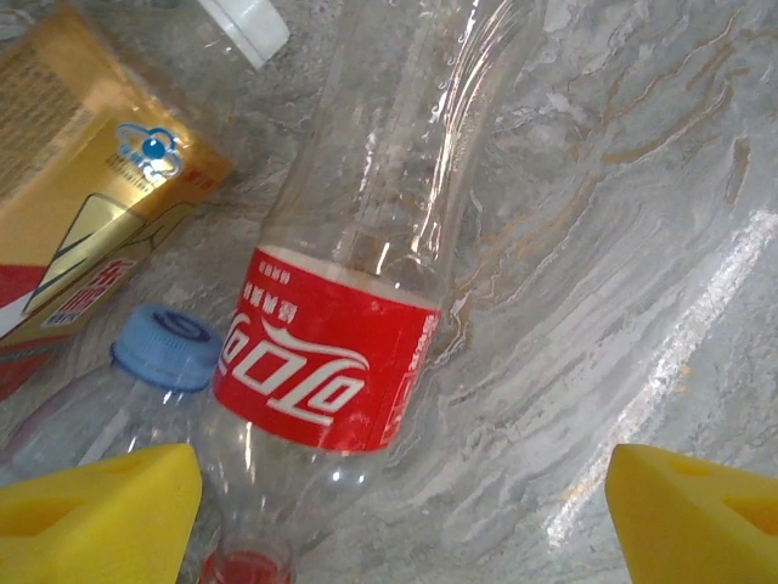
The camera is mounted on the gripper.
Q: How wide must the gripper open to fit around the red label near 322,355? Tell me briefly.
A: roughly 0.056 m
